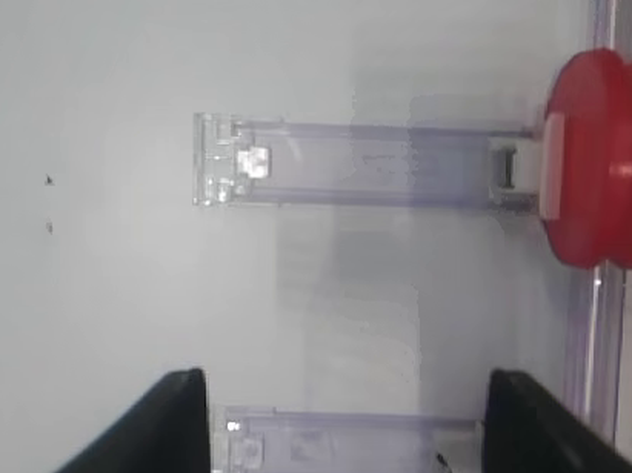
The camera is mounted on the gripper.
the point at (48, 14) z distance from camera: 320 mm
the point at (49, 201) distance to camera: 326 mm
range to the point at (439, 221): 329 mm
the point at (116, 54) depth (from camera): 321 mm
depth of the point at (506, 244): 330 mm
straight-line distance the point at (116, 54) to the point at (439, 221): 155 mm
